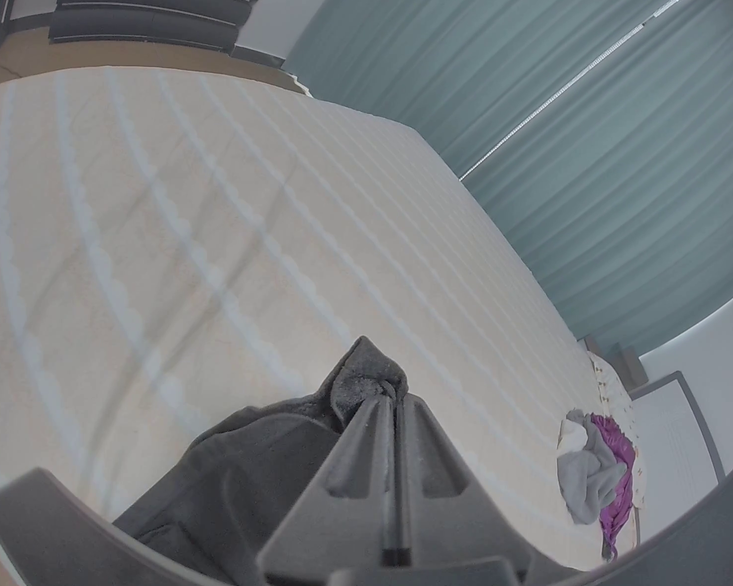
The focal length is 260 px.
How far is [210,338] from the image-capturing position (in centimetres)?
18.8

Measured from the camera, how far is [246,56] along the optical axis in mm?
1308

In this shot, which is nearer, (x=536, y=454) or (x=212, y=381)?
(x=212, y=381)

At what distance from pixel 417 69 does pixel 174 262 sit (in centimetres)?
159.7

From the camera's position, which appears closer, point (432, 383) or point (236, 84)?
point (432, 383)

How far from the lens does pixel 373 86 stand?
1272 mm

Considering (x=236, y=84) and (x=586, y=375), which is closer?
(x=236, y=84)

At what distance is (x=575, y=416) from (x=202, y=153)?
930 millimetres

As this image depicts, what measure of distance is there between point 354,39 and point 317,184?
5.320 feet

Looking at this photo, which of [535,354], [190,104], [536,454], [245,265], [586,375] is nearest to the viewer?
[245,265]

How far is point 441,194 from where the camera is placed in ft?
2.447

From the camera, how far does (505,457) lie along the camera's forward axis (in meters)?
0.313

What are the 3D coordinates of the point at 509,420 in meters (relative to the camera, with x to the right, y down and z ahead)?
(0.230, 0.217, 0.366)

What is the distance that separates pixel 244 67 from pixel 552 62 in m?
1.810

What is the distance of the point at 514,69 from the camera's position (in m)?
0.889

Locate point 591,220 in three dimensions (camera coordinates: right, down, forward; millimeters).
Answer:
(1216, -372, 1041)

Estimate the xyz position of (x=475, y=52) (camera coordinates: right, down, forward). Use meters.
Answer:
(0.547, -1.270, 0.932)

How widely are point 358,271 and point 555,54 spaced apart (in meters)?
1.551

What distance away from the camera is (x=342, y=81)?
1345 mm

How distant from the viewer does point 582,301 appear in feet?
4.124

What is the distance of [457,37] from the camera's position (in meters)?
0.925

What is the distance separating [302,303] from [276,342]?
5.1 cm

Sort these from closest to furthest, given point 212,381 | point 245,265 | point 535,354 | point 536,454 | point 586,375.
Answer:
point 212,381 → point 245,265 → point 536,454 → point 535,354 → point 586,375
